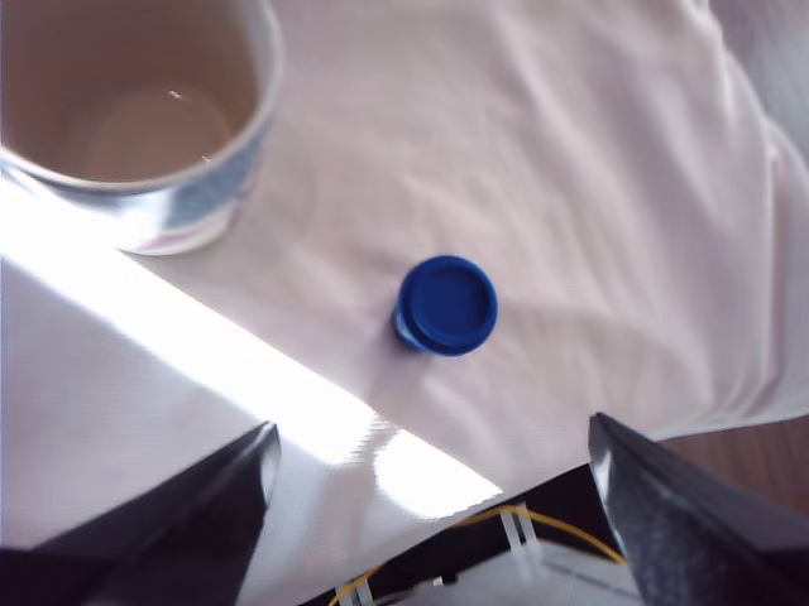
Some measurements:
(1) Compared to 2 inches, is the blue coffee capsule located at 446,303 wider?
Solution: no
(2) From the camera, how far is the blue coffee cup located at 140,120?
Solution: 8.1 inches
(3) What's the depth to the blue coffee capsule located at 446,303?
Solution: 7.5 inches
